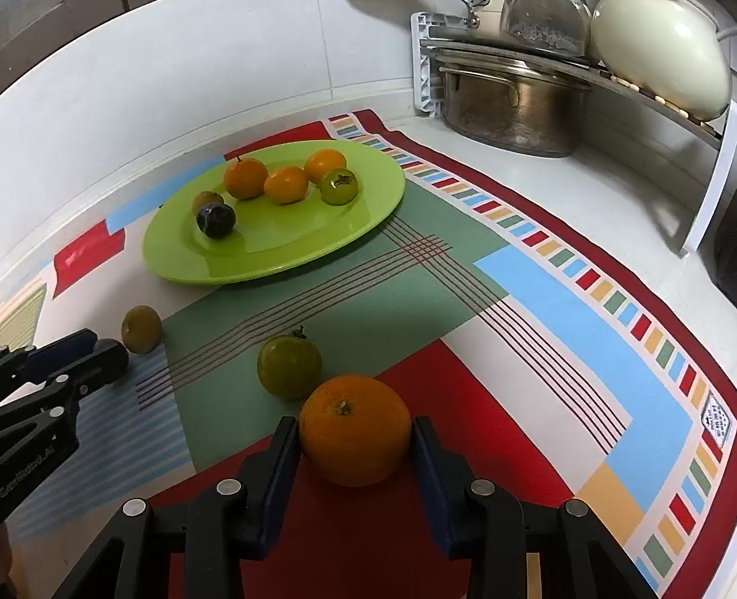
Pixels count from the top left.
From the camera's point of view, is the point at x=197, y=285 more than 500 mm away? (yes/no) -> no
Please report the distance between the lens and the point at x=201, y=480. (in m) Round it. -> 0.12 m
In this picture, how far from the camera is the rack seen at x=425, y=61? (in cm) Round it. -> 37 cm
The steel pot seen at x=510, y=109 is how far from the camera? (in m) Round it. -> 0.30 m
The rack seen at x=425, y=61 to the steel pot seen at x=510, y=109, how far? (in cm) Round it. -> 16 cm
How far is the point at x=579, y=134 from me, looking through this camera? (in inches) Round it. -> 13 in
